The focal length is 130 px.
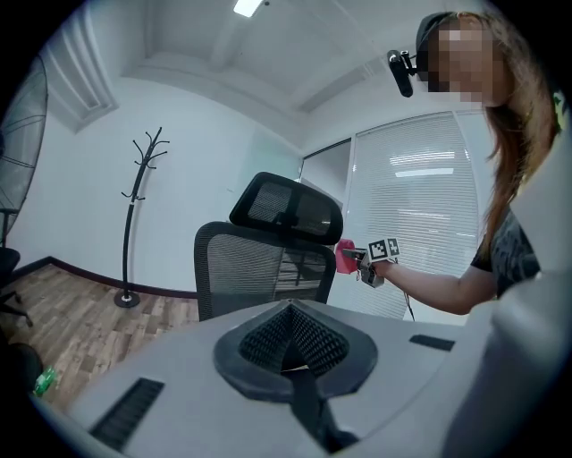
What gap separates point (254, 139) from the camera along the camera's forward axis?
1596 millimetres

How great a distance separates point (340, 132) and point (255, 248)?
1880 mm

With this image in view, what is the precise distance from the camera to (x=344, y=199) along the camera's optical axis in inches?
50.90

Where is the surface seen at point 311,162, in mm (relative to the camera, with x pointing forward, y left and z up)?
(1914, -361, 1039)

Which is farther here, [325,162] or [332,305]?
[325,162]

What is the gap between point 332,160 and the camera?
5.212ft

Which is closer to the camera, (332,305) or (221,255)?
(221,255)

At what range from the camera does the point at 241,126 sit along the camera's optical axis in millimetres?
1483

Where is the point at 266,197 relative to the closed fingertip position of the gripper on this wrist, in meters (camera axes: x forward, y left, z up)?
(0.256, 0.066, 0.145)

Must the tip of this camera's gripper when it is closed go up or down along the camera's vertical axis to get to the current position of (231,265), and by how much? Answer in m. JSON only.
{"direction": "down", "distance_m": 0.056}

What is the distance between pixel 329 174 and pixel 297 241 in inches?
56.09

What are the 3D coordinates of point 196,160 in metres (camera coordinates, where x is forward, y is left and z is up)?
(1.247, 1.031, 0.786)

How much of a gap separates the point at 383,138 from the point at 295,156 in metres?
1.288

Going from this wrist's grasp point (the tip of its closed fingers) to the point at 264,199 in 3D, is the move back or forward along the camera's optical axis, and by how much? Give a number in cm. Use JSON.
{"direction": "forward", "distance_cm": 25.3}

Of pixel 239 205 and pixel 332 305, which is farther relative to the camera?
pixel 332 305

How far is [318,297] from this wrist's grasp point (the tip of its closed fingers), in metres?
0.455

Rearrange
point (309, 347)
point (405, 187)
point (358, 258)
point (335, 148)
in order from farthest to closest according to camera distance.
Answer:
point (335, 148)
point (405, 187)
point (358, 258)
point (309, 347)

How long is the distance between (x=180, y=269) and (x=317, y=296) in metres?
1.543

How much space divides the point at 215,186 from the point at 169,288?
1312mm

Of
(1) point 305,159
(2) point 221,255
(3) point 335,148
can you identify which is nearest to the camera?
(2) point 221,255

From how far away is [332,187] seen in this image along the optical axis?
1550mm

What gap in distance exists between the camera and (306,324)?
0.081 metres

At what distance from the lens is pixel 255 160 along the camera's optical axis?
5.335ft

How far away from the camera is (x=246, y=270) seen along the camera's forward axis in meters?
0.416

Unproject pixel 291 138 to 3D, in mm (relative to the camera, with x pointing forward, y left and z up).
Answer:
(1934, -64, 1493)

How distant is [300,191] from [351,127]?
1.666m

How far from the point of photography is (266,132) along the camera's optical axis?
5.540 feet
